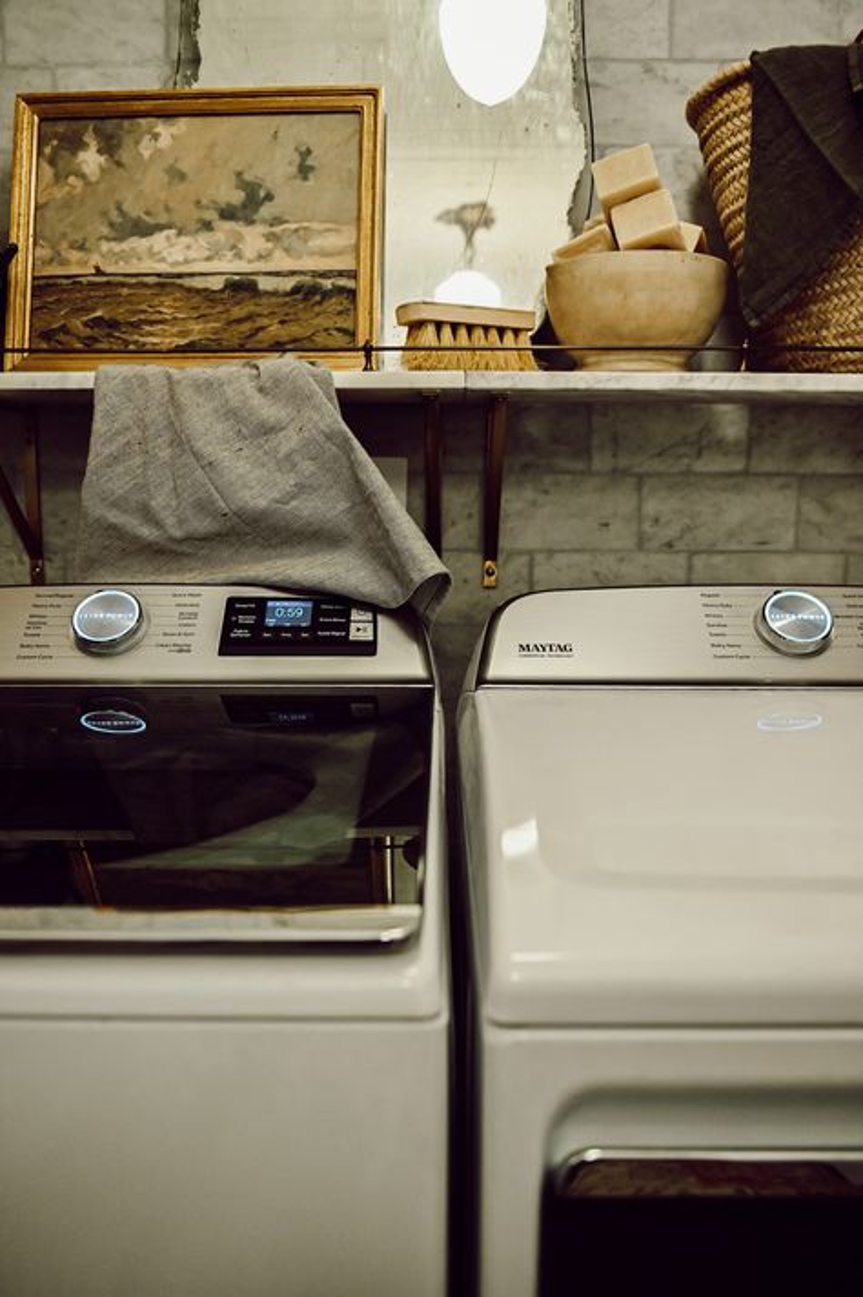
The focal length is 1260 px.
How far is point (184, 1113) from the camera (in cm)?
86.7
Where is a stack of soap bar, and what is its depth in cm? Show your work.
Location: (632, 210)
Opposite edges: (588, 217), (700, 226)
Size in the image = √((700 − 588)² + (226 − 217)²) = 112 px
True size ≈ 11.5 cm
Depth = focal length × true size / size in the image = 1260 × 11.5 / 112 = 129.4 cm
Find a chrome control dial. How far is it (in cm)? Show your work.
Location: (794, 622)
Opposite edges: (756, 614), (832, 629)
Size in the image = √((832 − 756)² + (629 − 614)²) = 77 px
True size ≈ 7.7 cm
Depth = focal length × true size / size in the image = 1260 × 7.7 / 77 = 126.0 cm
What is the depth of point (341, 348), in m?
1.355
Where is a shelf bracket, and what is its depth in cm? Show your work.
Location: (492, 487)
Opposite edges: (488, 589), (497, 392)
Size in the image = √((497 − 488)² + (589 − 392)²) = 197 px
True size ≈ 22.5 cm
Depth = focal length × true size / size in the image = 1260 × 22.5 / 197 = 143.9 cm
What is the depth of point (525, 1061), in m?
0.863
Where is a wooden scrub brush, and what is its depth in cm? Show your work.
Location: (465, 337)
Opposite edges: (397, 321), (528, 341)
Size in the image = √((528 − 397)² + (341 − 321)²) = 133 px
True size ≈ 14.0 cm
Depth = focal length × true size / size in the image = 1260 × 14.0 / 133 = 132.6 cm
